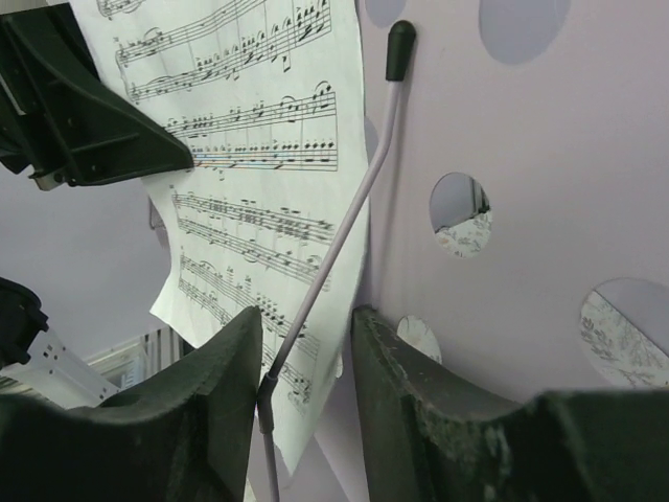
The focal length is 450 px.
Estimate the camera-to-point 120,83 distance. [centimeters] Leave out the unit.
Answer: 25.9
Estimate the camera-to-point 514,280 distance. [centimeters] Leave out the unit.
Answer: 9.8
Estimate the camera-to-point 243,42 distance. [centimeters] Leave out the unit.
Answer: 19.9
